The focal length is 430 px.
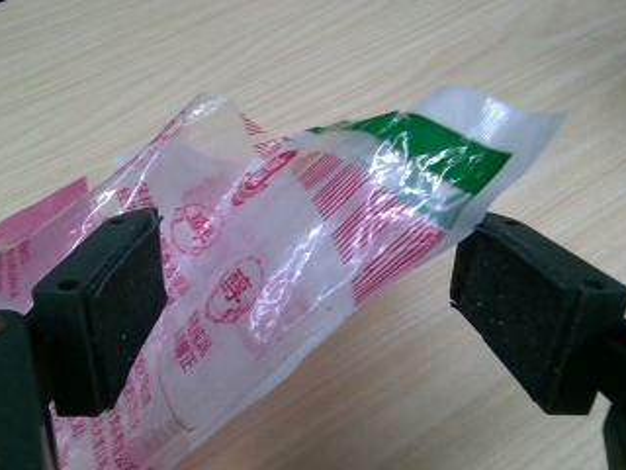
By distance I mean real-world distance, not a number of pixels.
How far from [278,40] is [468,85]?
0.131 meters

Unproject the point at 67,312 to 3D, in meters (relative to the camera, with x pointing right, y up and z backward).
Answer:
(-0.039, -0.012, -0.064)

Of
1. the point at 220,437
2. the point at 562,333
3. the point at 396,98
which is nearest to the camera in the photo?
the point at 562,333

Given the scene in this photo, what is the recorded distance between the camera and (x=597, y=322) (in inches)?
2.67

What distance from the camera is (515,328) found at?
0.080 meters

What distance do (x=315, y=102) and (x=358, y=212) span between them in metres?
0.183

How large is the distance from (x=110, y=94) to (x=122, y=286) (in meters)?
0.245

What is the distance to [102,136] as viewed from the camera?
24.8cm

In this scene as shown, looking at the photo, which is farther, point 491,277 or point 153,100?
point 153,100

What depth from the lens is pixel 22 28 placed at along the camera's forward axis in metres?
0.344

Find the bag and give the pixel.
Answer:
(278, 206)

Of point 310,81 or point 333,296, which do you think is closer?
point 333,296

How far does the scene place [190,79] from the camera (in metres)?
0.276

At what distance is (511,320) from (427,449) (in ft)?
0.271

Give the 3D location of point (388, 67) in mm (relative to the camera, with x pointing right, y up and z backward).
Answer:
(46, 103, -265)

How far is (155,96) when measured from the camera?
267mm

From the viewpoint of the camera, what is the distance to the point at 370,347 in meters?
0.163

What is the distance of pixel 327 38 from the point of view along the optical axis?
28.9cm
